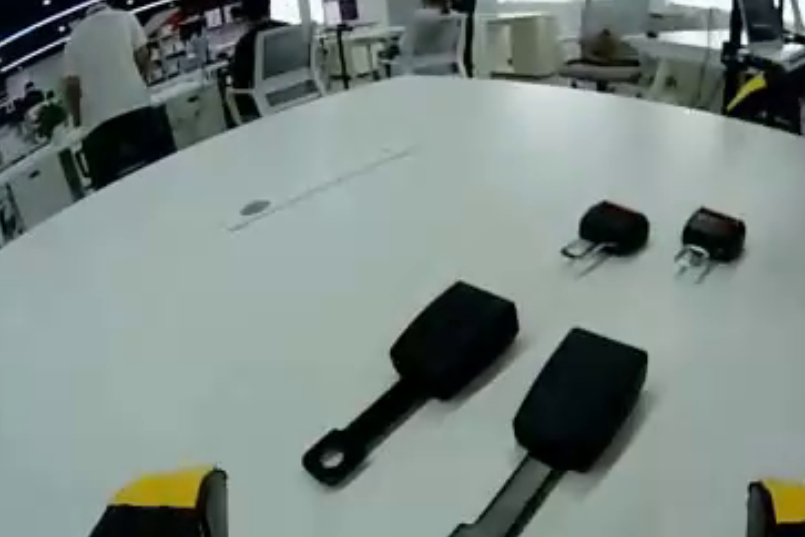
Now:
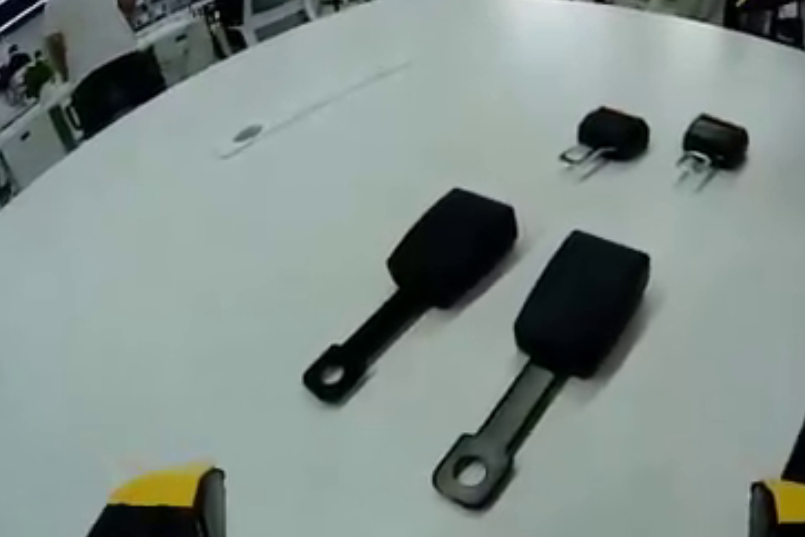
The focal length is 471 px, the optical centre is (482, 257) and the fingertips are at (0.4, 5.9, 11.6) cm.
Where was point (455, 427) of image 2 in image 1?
[452, 516]
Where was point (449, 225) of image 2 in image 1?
[451, 318]
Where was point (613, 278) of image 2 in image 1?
[611, 375]
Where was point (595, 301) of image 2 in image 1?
[594, 398]
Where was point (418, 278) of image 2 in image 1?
[419, 369]
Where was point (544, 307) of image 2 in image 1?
[543, 402]
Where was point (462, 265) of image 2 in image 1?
[463, 358]
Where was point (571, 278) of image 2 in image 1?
[570, 375]
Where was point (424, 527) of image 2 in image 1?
out of view
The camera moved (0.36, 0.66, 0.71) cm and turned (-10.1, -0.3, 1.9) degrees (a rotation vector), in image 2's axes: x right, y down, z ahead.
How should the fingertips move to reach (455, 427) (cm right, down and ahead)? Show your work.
Match in image 1: (452, 516)
Lens distortion: too large to triangulate
Depth by eye ≈ 21.0 cm
Right of the camera ≈ -1.3 cm
Down from the camera ≈ 7.9 cm
From the fingertips = (right, down, depth) − fingertips = (-1.3, 7.9, 21.0) − (0.4, 5.9, 11.6) = (-1.7, 2.0, 9.4) cm
If I closed now, would that point be between the fingertips? no
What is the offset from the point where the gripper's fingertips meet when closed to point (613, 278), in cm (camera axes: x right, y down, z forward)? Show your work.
Match in image 1: (611, 375)
Lens distortion: small
Corrected for the turn = (611, 375) rotated by (10.1, 0.3, -1.9) degrees = (613, 286)
Disparity in y = 286 − 278 = 8 px, too small to triangulate
Depth by eye ≈ 23.5 cm
Right of the camera ≈ 6.7 cm
Down from the camera ≈ 1.1 cm
From the fingertips = (right, down, depth) − fingertips = (6.7, 1.1, 23.5) − (0.4, 5.9, 11.6) = (6.3, -4.8, 11.9) cm
If I closed now, would that point be between the fingertips? no
